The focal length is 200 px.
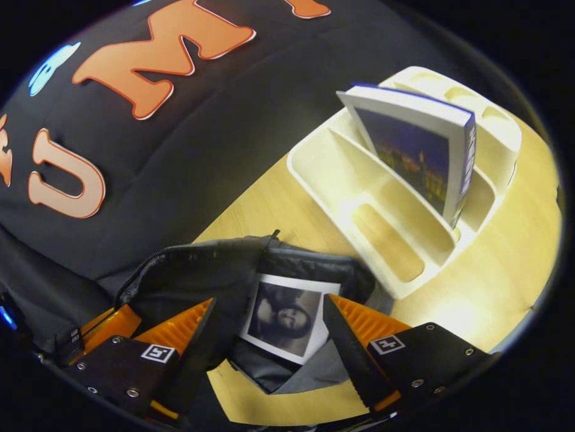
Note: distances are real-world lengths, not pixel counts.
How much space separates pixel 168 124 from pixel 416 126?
460 millimetres

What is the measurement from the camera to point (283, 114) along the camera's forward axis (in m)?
0.462

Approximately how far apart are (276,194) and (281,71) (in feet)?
1.217

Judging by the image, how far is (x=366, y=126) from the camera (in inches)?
8.86

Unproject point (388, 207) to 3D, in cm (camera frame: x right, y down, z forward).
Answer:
(18.1, -1.7, 32.4)

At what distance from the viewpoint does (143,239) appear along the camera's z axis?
54.3cm

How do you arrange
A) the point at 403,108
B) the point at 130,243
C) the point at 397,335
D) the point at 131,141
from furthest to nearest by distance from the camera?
the point at 130,243, the point at 131,141, the point at 403,108, the point at 397,335

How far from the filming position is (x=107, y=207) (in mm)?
399

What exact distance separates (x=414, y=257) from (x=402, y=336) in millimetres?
246

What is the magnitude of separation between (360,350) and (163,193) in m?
0.573

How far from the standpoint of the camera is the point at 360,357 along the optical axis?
0.219 feet

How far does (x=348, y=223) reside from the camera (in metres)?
0.363

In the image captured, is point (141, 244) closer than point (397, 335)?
No

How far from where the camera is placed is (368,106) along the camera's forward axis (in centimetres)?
17.8

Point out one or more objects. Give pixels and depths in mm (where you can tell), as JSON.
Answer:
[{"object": "portrait-cover book", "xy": [286, 316]}, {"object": "night-city book", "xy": [416, 151]}, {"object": "cream bookshelf", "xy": [360, 194], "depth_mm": 367}, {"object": "schoolbag", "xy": [212, 269]}, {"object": "wooden worktop", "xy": [509, 262]}]

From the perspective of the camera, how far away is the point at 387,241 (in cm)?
30.7

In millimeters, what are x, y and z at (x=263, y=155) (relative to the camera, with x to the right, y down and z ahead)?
(-65, -191, 534)

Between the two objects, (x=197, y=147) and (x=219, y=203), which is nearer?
(x=197, y=147)
